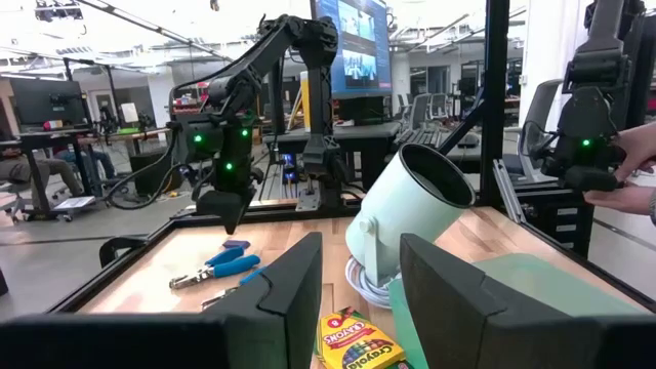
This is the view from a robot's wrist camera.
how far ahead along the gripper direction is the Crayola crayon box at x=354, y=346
6.5 inches more.
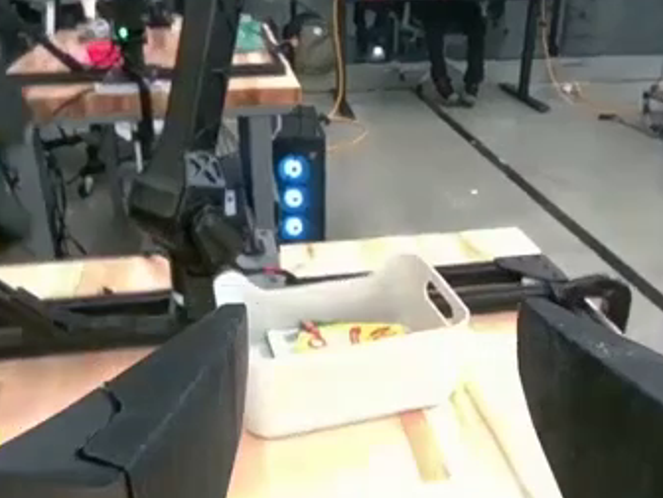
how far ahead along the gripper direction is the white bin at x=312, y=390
12.3 inches more.
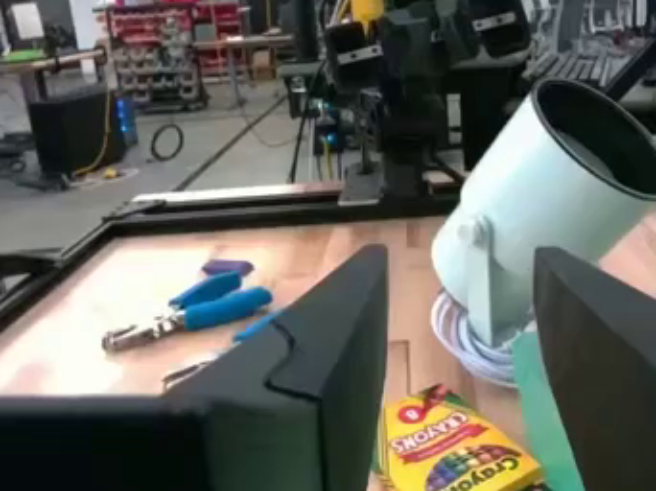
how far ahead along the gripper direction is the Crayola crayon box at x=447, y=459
6.5 inches more.
